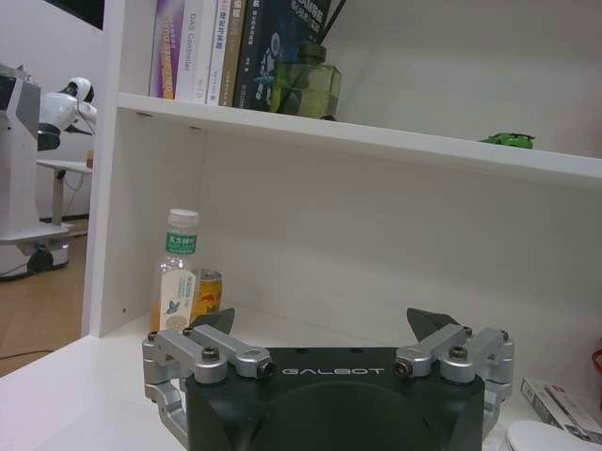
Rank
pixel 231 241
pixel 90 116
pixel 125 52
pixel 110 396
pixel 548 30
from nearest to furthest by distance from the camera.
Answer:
pixel 110 396 < pixel 125 52 < pixel 548 30 < pixel 231 241 < pixel 90 116

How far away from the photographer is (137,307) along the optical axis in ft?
1.994

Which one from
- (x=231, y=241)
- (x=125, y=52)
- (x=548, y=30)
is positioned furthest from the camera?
(x=231, y=241)

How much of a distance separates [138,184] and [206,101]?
16.3cm

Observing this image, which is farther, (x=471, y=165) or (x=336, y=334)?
(x=336, y=334)

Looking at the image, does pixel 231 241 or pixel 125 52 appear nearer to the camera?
pixel 125 52

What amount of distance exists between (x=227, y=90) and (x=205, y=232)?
1.052 ft

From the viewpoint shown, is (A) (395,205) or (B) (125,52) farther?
(A) (395,205)

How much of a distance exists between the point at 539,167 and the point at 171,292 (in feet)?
1.501

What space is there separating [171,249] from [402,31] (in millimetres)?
500

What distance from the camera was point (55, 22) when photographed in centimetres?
367.1

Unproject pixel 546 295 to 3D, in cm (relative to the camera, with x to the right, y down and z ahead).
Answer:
(39.7, 10.8, 59.5)

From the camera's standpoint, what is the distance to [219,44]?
0.488 meters

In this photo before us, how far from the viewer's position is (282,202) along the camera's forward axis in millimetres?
686

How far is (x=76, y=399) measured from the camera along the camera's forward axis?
40.8cm

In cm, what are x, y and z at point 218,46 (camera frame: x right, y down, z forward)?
(-11.0, -24.3, 48.8)

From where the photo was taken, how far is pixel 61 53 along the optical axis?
3769 millimetres

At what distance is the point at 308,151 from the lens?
0.662 meters

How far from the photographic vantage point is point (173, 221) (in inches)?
19.64

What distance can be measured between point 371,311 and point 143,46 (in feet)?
1.812

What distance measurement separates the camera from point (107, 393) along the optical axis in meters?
0.426

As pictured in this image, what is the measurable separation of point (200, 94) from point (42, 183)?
3743mm

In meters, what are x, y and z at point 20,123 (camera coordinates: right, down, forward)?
(-1.747, -0.656, 2.278)
